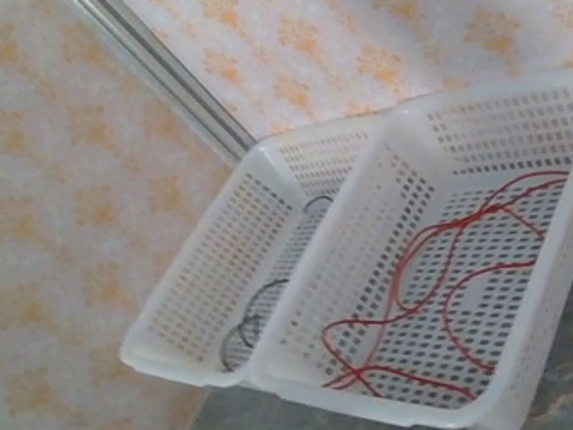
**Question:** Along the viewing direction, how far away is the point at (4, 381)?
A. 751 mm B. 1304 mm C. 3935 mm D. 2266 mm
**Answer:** A

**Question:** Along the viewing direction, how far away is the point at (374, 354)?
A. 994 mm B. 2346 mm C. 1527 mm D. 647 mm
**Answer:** D

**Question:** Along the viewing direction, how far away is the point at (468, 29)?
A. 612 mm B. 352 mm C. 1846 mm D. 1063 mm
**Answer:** A

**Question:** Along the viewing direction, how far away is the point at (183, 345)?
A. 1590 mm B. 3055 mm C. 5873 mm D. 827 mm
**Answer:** D

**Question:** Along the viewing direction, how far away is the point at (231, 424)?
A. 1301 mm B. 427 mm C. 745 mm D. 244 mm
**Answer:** C

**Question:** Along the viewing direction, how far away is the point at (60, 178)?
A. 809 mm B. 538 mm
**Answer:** A

